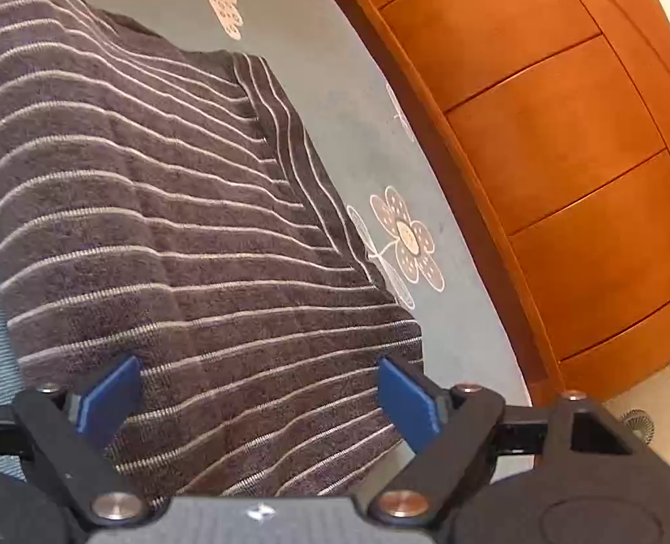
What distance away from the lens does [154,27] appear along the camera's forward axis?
0.987 ft

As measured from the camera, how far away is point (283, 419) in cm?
22.7

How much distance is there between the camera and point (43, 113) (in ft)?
0.48

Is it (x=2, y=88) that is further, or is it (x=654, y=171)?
(x=654, y=171)

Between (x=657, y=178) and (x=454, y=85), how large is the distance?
0.44m

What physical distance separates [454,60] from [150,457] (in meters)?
0.90

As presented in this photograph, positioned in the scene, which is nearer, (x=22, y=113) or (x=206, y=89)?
(x=22, y=113)

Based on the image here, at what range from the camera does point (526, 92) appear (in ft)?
2.70

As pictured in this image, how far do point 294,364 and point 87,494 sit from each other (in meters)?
0.18

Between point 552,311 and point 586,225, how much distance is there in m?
0.17

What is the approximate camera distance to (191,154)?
23.0 cm

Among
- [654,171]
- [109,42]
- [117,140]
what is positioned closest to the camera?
[117,140]

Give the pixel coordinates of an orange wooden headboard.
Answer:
[558, 101]

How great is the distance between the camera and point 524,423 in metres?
0.09

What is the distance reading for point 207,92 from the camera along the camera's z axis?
274mm

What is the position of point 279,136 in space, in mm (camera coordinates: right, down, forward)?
(-37, -92, 320)

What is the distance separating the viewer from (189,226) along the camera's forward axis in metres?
0.21

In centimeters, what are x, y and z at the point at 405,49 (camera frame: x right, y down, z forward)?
(14.8, -42.8, 87.5)

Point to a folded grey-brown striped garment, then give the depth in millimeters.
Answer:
(149,199), 189 millimeters
